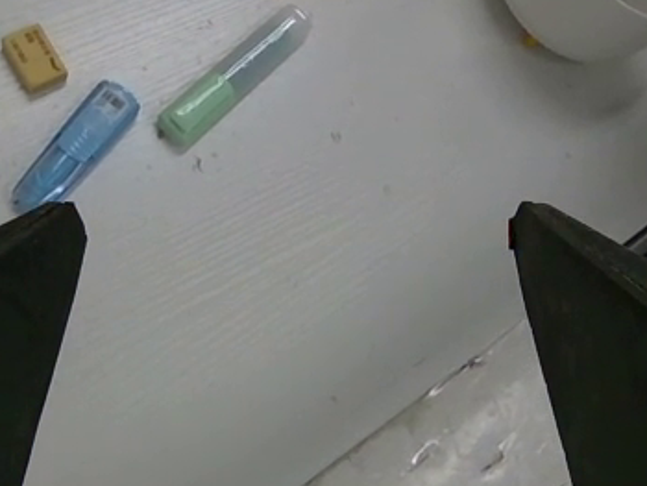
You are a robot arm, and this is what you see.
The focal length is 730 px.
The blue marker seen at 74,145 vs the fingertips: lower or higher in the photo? Higher.
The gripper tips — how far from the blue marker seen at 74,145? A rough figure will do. 26 centimeters.
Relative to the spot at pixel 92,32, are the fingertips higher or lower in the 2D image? Lower.
